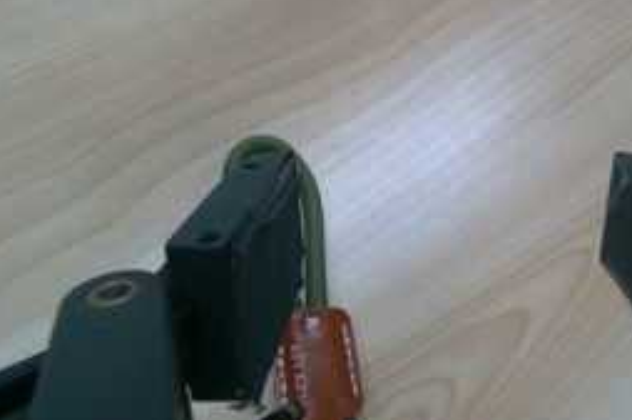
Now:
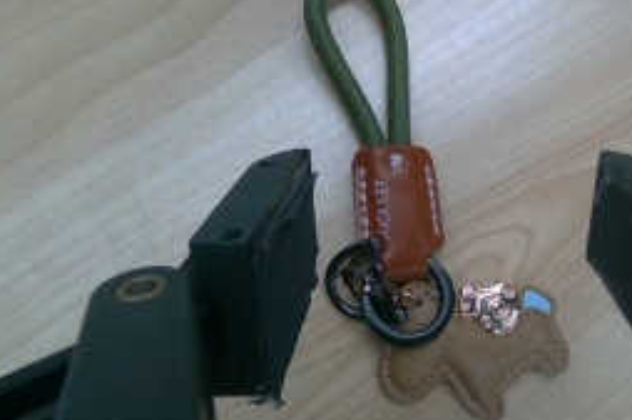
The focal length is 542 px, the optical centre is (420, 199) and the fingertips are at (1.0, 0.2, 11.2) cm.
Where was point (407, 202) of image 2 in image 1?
[325, 364]
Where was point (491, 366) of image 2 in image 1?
out of view
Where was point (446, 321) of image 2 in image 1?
out of view
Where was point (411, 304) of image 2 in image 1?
out of view
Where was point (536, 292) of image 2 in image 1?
out of view
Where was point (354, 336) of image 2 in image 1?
out of view
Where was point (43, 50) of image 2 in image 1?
out of view
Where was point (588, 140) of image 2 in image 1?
[500, 285]
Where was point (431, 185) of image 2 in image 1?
[349, 344]
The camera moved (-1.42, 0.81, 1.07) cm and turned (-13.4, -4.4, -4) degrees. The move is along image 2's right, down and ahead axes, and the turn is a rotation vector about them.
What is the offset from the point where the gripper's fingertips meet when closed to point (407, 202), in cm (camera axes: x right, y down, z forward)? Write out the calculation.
Match in image 1: (325, 364)
Lens distortion: small
With the camera's turn undone = (325, 364) rotated by (13.4, 4.4, 4) degrees = (364, 226)
Shift in x = 364 − 407 = -43 px
Pixels from centre = 364 − 420 = -56 px
Depth = (focal length × move right − pixels from centre × move ahead) ÷ shift = (542 × (-1.42) − (-56) × 1.07) ÷ (-43) = (-769.64 − (-59.92)) ÷ (-43) = -709.72 ÷ (-43) = 16.5 cm
Right of the camera = (x − centre x) × depth ÷ focal length = (407 − 420) × 16.5 ÷ 542 = -0.4 cm
Down from the camera = (y − centre y) × depth ÷ focal length = (202 − 199) × 16.5 ÷ 542 = 0.1 cm
Offset = (right, down, depth) − fingertips = (-0.4, 0.1, 16.5) − (1.0, 0.2, 11.2) = (-1.4, -0.1, 5.3) cm
Between the fingers? no
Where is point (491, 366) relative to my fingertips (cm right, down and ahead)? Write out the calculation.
Match in image 1: out of view, so can't triangulate
Estimated depth ≈ 16.0 cm
Right of the camera = (x − centre x) × depth ÷ focal length = (491 − 420) × 16.0 ÷ 542 = 2.1 cm
Down from the camera = (y − centre y) × depth ÷ focal length = (366 − 199) × 16.0 ÷ 542 = 4.9 cm
Offset = (right, down, depth) − fingertips = (2.1, 4.9, 16.0) − (1.0, 0.2, 11.2) = (1.1, 4.7, 4.8) cm
Between the fingers? no
